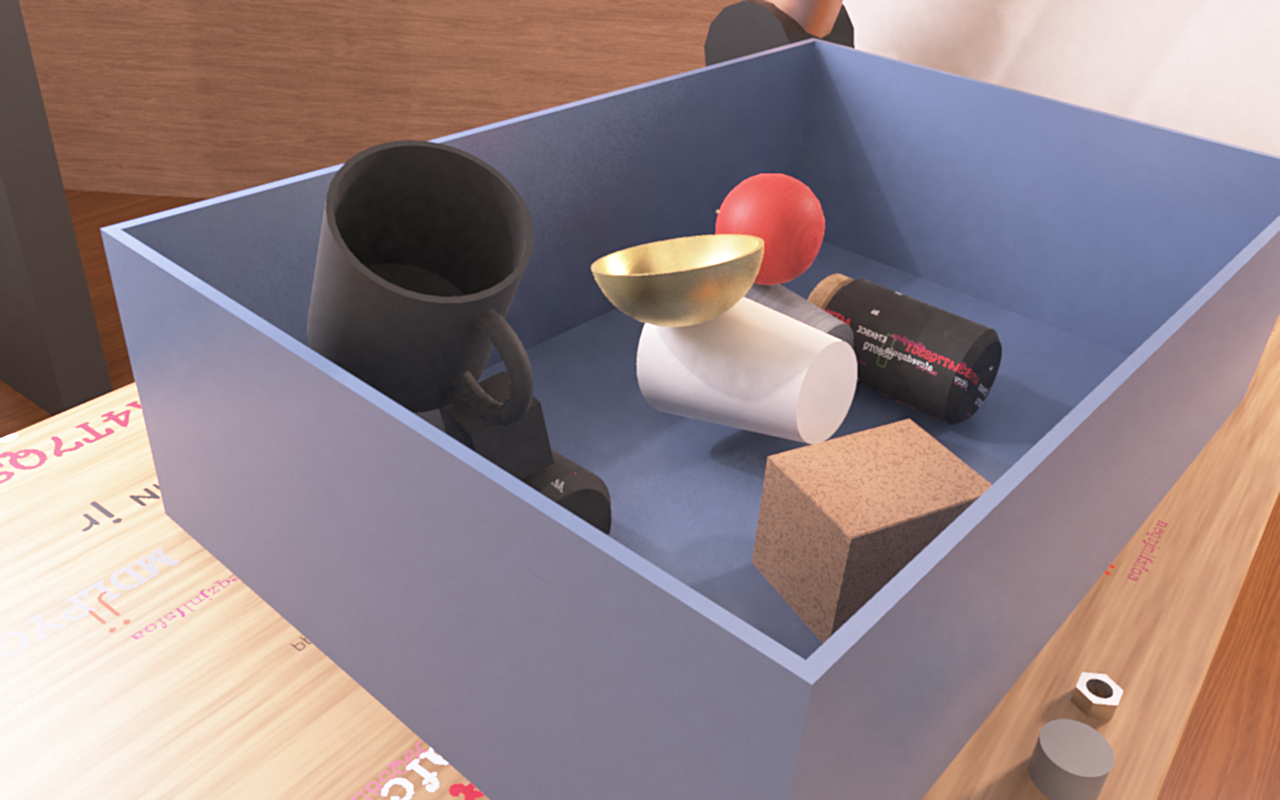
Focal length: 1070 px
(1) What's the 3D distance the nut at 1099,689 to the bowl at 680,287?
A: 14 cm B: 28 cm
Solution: B: 28 cm
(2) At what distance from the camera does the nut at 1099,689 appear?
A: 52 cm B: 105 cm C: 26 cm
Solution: A: 52 cm
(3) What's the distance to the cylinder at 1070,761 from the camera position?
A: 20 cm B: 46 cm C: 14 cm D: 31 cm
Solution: B: 46 cm
